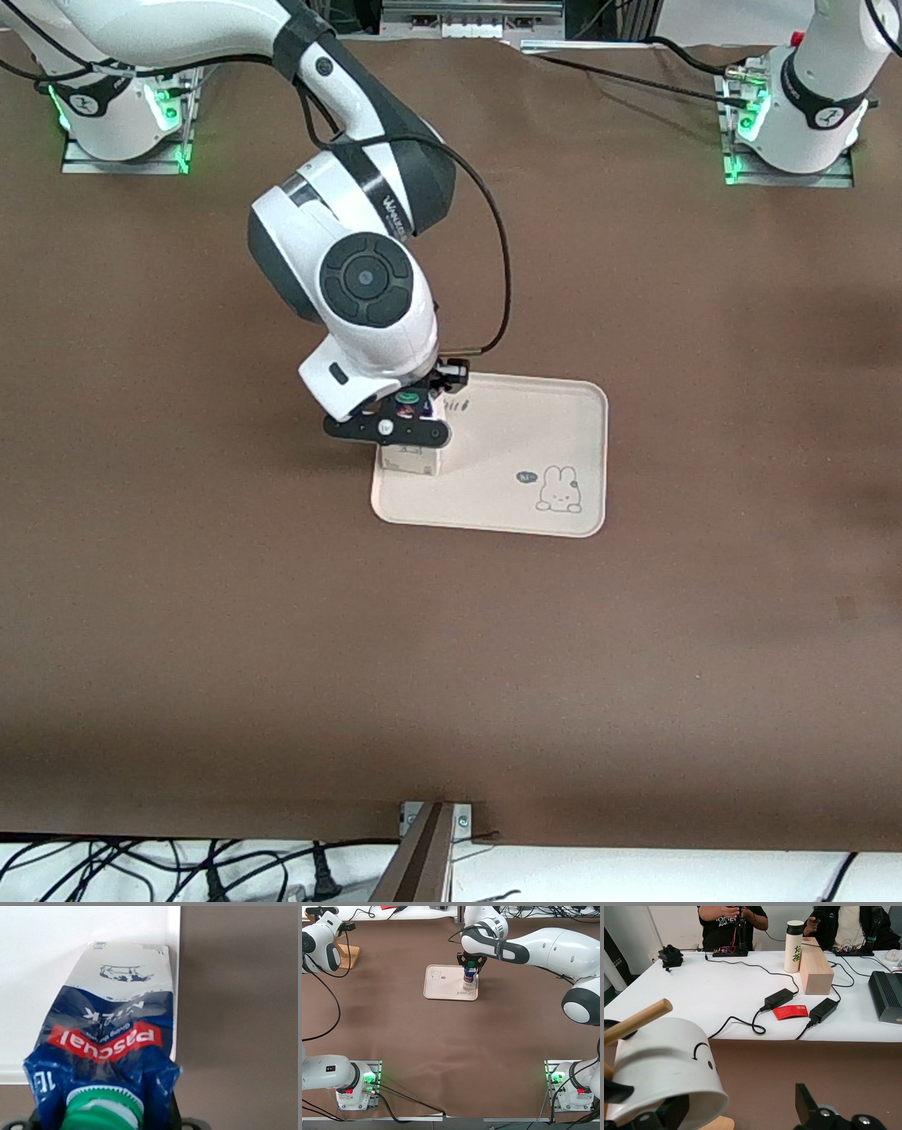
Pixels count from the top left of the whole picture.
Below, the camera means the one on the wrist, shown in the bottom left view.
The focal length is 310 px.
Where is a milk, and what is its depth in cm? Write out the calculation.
Pixel: (107, 1071)
Opposite edges: (24, 1063), (172, 1060)
Size in pixels = sqrt((172 - 24)**2 + (1063 - 1060)**2) = 148 px
True size ~ 5.7 cm
Distance from the camera = focal length * true size / size in pixels = 310 * 5.7 / 148 = 11.9 cm
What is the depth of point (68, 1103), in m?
0.118
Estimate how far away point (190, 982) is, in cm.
30.7
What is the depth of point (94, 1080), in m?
0.116
